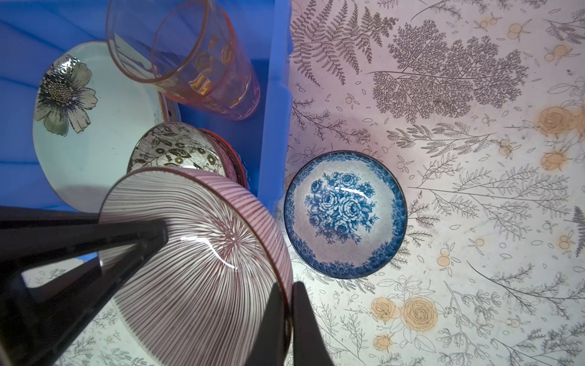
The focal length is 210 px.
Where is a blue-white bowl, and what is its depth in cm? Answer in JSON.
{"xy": [346, 214], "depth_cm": 24.6}
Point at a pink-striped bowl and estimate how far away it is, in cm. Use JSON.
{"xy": [192, 303], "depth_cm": 13.5}
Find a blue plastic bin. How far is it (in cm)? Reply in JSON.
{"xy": [49, 36], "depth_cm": 26.2}
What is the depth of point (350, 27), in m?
0.248
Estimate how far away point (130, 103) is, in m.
0.261
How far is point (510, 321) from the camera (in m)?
0.228
